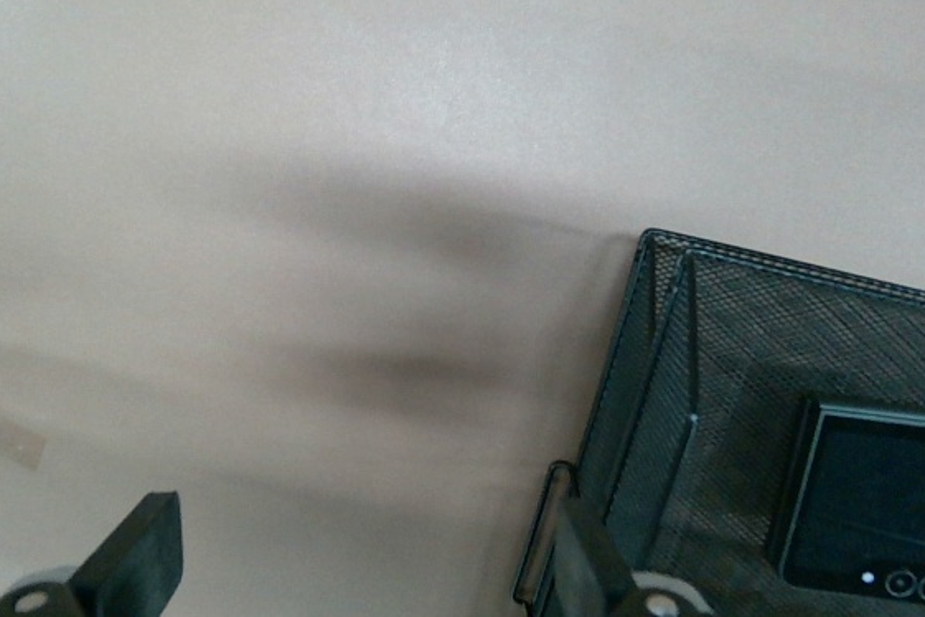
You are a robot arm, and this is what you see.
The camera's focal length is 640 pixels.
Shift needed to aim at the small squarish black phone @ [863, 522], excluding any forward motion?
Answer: Roughly 19.6 centimetres to the right and 5.2 centimetres down.
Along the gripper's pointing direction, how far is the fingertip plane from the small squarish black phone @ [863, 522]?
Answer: 9.0 centimetres ahead.
